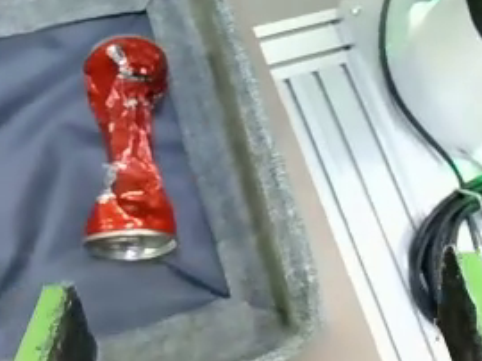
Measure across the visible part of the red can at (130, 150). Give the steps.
Physical size: about 13.3 cm
Endpoints: (130, 36), (130, 260)
Size in pixels = 260 - 36 = 224 px
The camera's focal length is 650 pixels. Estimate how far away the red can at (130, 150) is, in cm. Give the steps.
Distance = focal length * physical size / size in pixels = 650 * 13.3 / 224 = 38.6 cm
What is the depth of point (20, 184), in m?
0.38
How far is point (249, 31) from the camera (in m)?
0.46
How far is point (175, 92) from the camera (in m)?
0.42
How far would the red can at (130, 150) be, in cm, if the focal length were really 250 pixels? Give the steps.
Distance = focal length * physical size / size in pixels = 250 * 13.3 / 224 = 14.8 cm
